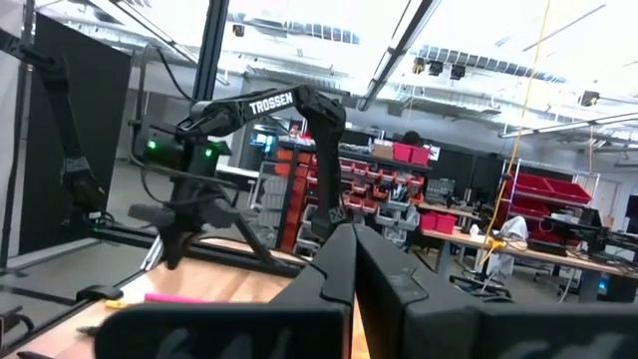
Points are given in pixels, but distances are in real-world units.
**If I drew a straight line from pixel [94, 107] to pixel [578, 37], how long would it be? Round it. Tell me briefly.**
From pixel [94, 107] to pixel [578, 37] it is 16 ft.

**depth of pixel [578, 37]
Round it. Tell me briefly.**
The distance from the camera to pixel [578, 37] is 11 ft.

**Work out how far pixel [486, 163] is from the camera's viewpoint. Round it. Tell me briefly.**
In camera coordinates, pixel [486, 163] has a depth of 14 ft.

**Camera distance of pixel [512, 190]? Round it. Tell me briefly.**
In camera coordinates, pixel [512, 190] has a depth of 12 ft.

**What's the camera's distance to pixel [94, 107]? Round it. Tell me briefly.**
The photo places pixel [94, 107] at a depth of 8 ft.

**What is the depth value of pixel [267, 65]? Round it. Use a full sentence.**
From where the picture was taken, pixel [267, 65] is about 15 ft away.

